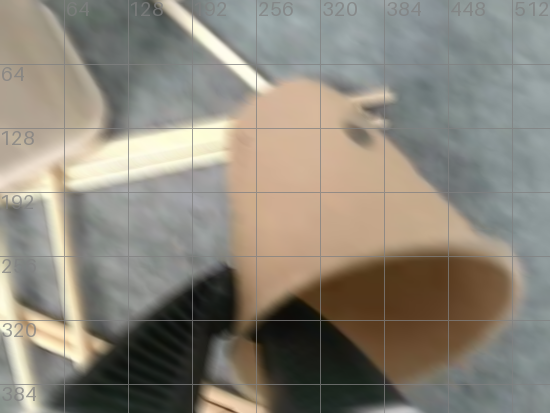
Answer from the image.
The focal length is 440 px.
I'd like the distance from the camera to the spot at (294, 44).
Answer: It's roughly 19.6 centimeters from the lens.
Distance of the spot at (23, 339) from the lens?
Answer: 17.0 centimeters.
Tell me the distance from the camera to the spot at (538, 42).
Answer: About 21.2 centimeters.
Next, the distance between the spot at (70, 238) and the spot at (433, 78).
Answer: It comes to 17.3 centimeters.
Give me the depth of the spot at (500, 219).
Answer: About 20.3 centimeters from the camera.
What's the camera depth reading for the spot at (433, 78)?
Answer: Roughly 20.4 centimeters.
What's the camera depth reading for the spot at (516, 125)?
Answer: Roughly 20.8 centimeters.
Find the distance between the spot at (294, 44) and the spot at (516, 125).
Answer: Looks like 11.0 centimeters.
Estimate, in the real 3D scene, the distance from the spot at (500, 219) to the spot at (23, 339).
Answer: The distance is about 20.9 centimeters.
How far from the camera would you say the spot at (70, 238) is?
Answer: 17.8 centimeters, roughly.
